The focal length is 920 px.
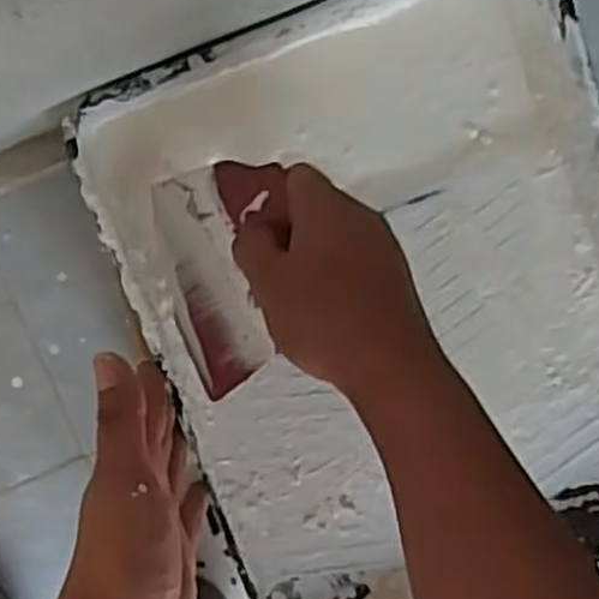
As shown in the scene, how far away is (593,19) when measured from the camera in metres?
1.05

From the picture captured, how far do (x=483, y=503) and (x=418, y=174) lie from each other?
0.785 feet

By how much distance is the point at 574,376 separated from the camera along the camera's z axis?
0.57 metres

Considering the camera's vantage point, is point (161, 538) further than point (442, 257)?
No

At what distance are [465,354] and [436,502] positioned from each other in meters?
0.18

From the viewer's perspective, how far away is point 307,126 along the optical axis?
548 millimetres

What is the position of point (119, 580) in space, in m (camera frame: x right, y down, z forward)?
(-0.073, 0.113, 0.363)

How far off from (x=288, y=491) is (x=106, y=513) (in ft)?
0.63

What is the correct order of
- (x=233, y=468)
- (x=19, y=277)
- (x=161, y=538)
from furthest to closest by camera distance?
(x=19, y=277)
(x=233, y=468)
(x=161, y=538)

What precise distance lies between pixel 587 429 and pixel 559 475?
3.3 cm

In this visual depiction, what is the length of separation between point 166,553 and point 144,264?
20.2 cm

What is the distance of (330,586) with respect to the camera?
55.8cm

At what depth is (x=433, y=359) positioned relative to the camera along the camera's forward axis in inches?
16.52

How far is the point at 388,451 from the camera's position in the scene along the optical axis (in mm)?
398

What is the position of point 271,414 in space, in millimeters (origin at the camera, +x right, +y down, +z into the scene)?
(-17, 69, 551)

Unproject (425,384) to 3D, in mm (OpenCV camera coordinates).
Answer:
(54, 37, 402)

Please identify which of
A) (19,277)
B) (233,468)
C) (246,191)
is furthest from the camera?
(19,277)

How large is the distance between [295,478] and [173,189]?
7.38 inches

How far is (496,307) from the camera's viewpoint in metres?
0.56

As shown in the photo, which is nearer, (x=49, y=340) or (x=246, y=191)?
(x=246, y=191)

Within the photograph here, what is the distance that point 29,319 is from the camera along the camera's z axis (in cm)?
97.4

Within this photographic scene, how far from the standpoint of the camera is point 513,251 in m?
0.56

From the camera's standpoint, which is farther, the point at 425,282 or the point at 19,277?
the point at 19,277
